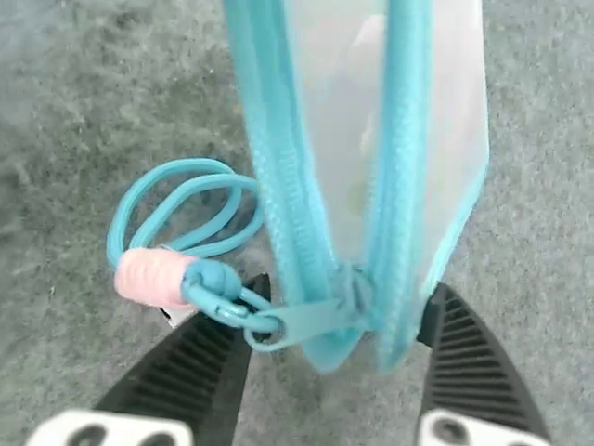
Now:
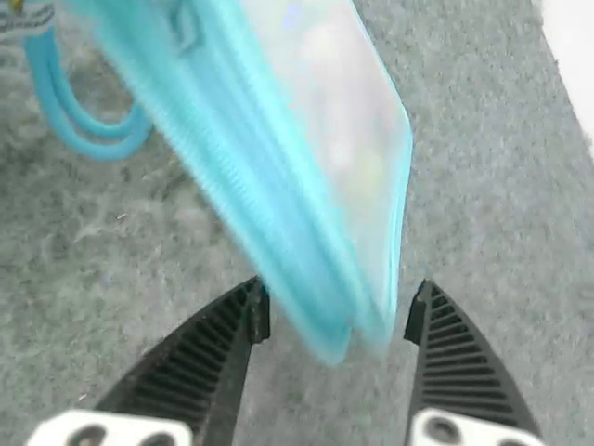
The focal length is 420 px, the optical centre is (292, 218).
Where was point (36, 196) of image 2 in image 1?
[114, 206]
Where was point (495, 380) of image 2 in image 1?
on the gripper
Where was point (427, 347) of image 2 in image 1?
on the gripper
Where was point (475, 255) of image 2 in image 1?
[537, 337]
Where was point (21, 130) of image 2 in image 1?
[112, 134]
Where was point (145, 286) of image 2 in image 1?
hidden
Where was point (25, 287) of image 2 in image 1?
[86, 299]
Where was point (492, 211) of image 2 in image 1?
[562, 292]
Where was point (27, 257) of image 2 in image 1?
[93, 269]
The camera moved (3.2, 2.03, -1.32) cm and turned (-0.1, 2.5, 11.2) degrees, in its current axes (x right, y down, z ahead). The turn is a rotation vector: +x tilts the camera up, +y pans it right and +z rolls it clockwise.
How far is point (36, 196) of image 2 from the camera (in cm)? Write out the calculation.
Same point in image 1: (114, 206)
Lens distortion: small
With the camera's turn undone = (114, 206) rotated by (0.1, -2.5, -11.2) degrees = (93, 242)
Parallax in x = 93 - 36 = 57 px
Pixels from centre = 93 - 292 = -199 px
Depth = (focal length × move right - pixels from centre × move ahead) / parallax = (420 × 3.2 - (-199) × (-1.32)) / 57 = (1344 - 262.68) / 57 = 1081.32 / 57 = 19.0 cm
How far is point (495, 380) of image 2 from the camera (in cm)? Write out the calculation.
Same point in image 1: it moves with the camera, so can't triangulate
Estimated depth ≈ 8.9 cm
